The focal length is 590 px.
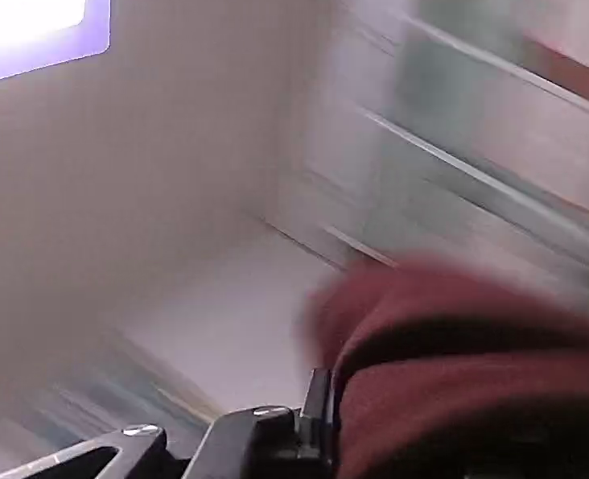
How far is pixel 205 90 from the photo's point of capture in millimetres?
2502

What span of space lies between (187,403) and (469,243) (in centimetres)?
153.6

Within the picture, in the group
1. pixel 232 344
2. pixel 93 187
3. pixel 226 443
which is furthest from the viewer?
pixel 232 344

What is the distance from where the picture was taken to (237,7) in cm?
237.9

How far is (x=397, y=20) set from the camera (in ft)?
8.726

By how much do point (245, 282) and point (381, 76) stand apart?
1.274 meters

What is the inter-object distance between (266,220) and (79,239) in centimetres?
123.3

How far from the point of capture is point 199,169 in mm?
2713

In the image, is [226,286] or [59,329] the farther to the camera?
[226,286]

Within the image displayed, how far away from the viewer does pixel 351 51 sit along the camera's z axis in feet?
9.439

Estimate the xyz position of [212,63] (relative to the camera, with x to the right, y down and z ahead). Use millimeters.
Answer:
(-354, -735, 2442)

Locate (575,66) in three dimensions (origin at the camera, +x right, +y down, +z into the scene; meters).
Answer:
(1.163, -0.734, 2.256)

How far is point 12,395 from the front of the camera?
7.678 feet

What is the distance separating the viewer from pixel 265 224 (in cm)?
335.9

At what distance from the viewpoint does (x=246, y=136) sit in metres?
2.867

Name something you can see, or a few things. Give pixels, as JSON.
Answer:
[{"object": "maroon garment", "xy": [485, 388]}]

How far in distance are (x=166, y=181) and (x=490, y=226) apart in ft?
4.983

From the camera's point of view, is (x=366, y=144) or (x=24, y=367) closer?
(x=24, y=367)
